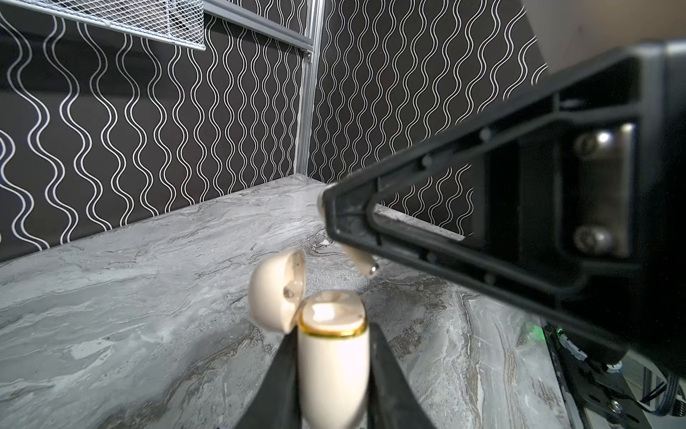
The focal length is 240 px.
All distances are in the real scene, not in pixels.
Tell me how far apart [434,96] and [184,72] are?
1.965 ft

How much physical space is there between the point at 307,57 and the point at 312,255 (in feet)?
2.073

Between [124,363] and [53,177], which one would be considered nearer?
[124,363]

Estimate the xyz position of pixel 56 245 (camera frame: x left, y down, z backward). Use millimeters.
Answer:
(479, 72, -409)

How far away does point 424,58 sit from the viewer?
63.1 centimetres

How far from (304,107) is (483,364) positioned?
0.799 m

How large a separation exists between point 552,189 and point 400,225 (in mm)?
41

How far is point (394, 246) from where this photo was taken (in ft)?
0.235

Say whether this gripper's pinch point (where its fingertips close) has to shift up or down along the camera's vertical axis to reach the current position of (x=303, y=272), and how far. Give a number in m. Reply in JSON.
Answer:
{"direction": "up", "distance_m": 0.025}

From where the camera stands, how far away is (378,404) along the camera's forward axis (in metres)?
0.066

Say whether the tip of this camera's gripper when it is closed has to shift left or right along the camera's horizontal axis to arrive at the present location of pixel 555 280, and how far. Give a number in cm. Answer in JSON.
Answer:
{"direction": "right", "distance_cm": 5.7}

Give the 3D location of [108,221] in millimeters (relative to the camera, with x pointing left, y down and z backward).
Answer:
(441, 38, -463)

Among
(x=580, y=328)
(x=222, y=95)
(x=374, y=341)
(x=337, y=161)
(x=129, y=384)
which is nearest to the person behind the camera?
(x=580, y=328)

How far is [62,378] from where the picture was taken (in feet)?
0.766

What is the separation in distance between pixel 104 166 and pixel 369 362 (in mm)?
576

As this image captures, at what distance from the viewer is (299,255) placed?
94 millimetres

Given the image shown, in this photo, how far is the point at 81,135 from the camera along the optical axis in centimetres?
40.1

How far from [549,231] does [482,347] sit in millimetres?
372

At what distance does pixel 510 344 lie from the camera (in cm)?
35.8

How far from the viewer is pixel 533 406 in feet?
0.935

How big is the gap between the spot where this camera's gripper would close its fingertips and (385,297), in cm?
33.4

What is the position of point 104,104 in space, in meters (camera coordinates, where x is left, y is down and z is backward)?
(0.401, -0.153, -0.413)

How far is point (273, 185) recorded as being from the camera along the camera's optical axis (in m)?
0.741

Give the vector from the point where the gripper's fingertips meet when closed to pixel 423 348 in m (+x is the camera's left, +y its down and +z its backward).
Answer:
(-0.119, 0.139, -0.235)

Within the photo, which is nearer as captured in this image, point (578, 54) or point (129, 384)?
point (578, 54)

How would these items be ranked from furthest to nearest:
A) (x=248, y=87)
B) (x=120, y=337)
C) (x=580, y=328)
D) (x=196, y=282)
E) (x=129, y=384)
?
(x=248, y=87), (x=196, y=282), (x=120, y=337), (x=129, y=384), (x=580, y=328)

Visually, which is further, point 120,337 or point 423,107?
point 423,107
